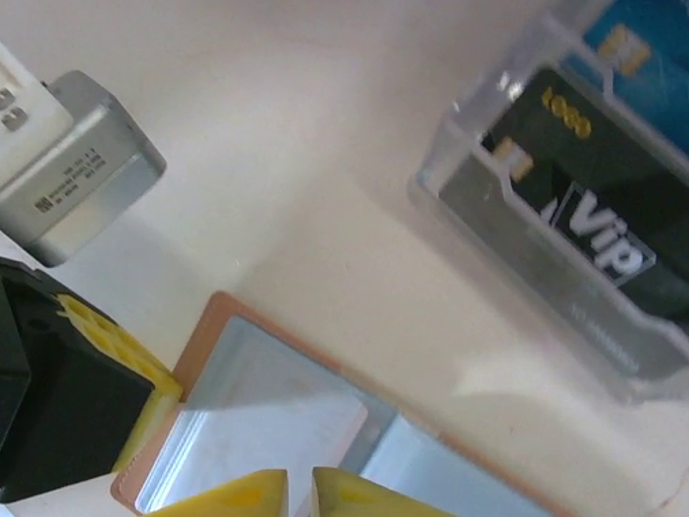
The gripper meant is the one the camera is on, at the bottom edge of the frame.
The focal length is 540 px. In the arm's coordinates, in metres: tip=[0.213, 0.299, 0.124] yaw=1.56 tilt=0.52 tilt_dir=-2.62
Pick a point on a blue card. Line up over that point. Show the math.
Blue card: at (663, 36)
Where the gripper would land: (382, 388)
Error right in the image ≈ 0.074 m
Error up in the image ≈ 0.099 m
Image right, in the arm's axes = (cos(yaw), sin(yaw)) = (cos(1.56), sin(1.56)) = (0.011, 1.000)
Image up, in the arm's axes = (-sin(yaw), cos(yaw)) = (-1.000, 0.011)
Move = error right × image right + error up × image up = 0.074 × (0.011, 1.000) + 0.099 × (-1.000, 0.011) = (-0.098, 0.075) m
Target = tip + move = (0.213, 0.299) + (-0.098, 0.075) = (0.115, 0.374) m
Length of the move = √((-0.098)² + 0.075²) = 0.123 m
Lined up to begin with (within 0.02 m)? 0.123 ≥ 0.02, so no
